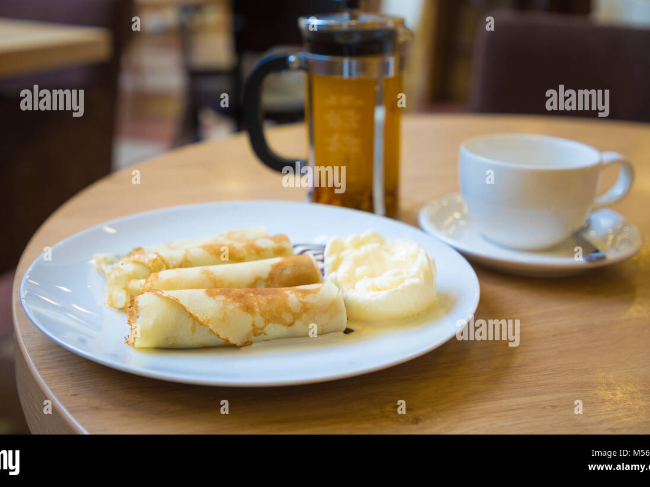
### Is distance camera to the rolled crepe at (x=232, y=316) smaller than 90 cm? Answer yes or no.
Yes.

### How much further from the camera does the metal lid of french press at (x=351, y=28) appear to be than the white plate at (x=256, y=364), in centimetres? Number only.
17.8

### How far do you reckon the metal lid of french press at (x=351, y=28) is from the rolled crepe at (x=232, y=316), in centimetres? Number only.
26.2

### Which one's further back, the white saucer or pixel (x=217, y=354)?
white saucer

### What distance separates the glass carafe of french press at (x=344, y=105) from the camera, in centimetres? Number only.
79.4

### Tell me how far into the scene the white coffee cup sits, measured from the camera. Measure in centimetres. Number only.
70.7

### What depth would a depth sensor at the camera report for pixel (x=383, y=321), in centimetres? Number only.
62.3

